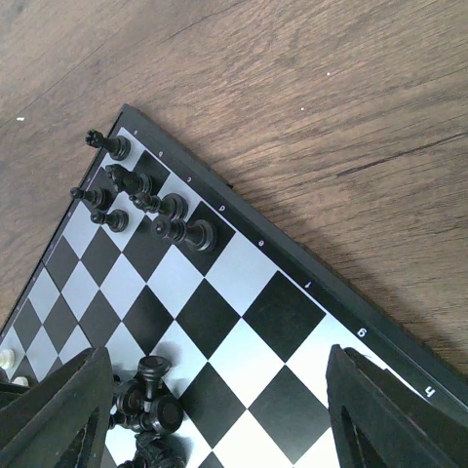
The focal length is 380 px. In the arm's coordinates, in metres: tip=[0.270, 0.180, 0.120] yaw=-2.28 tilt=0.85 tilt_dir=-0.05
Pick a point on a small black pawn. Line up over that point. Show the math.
Small black pawn: at (118, 145)
Where the gripper would land: (336, 345)
Gap right in the picture ~ -0.136 m
Gap up in the picture ~ 0.125 m
Picture right, in the arm's axes = (cos(yaw), sin(yaw)) = (cos(-2.28), sin(-2.28)) = (-0.651, -0.759)
Picture up, in the arm's axes = (-sin(yaw), cos(yaw)) = (0.759, -0.651)
Move = gap right * picture right + gap up * picture up = -0.136 * (-0.651, -0.759) + 0.125 * (0.759, -0.651) = (0.183, 0.022) m
New position = tip + move = (0.270, 0.180) + (0.183, 0.022) = (0.453, 0.202) m
Length of the move = sqrt(0.183**2 + 0.022**2) = 0.184 m
Already lined up (within 0.02 m)? 0.184 >= 0.02, so no
